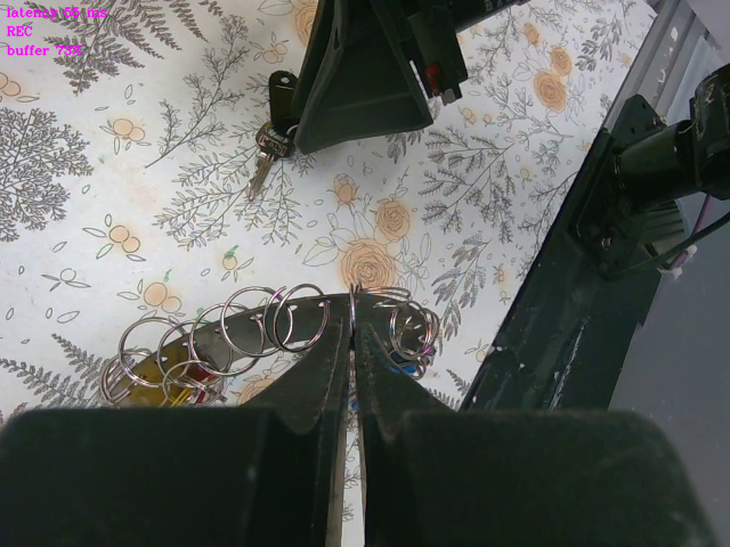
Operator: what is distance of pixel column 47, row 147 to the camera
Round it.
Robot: 23 cm.
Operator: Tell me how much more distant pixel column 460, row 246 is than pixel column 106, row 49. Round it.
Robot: I'd say 8 cm.
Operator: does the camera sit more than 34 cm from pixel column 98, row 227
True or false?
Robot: False.
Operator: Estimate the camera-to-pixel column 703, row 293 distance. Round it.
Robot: 45 cm from the camera.
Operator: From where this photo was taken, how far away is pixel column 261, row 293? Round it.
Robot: Looks like 26 cm.
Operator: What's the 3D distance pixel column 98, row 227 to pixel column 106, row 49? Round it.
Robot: Somewhere around 10 cm.
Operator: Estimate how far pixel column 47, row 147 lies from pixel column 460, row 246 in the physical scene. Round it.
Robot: Just about 26 cm.
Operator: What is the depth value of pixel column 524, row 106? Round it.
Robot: 38 cm or so.
